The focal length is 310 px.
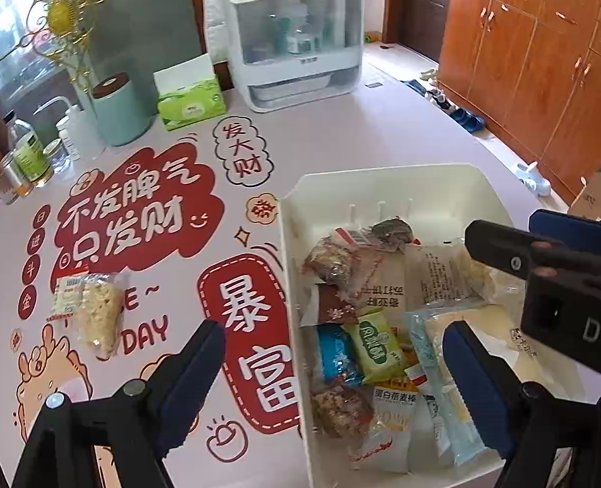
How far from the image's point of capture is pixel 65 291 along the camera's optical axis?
345 mm

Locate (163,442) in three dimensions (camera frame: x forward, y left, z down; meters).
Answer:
(0.066, 0.039, 0.053)

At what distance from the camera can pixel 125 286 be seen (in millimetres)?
363

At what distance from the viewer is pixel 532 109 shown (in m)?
1.28

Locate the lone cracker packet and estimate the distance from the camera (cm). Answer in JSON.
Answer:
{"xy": [98, 309], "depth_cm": 31.2}

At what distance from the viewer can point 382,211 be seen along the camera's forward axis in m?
0.37

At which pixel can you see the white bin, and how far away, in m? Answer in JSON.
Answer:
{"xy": [383, 188], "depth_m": 0.348}

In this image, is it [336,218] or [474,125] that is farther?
[474,125]

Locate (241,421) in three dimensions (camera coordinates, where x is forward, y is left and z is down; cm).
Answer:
(26.6, 6.1, 17.3)

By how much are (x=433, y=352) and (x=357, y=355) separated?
69mm

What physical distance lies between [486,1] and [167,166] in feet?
6.41

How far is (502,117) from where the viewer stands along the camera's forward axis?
152.2cm

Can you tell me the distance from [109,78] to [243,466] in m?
0.70

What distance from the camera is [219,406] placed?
275 mm

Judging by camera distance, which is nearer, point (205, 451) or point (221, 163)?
point (205, 451)

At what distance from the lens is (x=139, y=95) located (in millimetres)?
537

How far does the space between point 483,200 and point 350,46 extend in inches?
15.53

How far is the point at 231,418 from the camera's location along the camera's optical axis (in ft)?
0.88

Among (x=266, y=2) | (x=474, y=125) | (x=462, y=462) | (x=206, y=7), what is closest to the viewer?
(x=462, y=462)
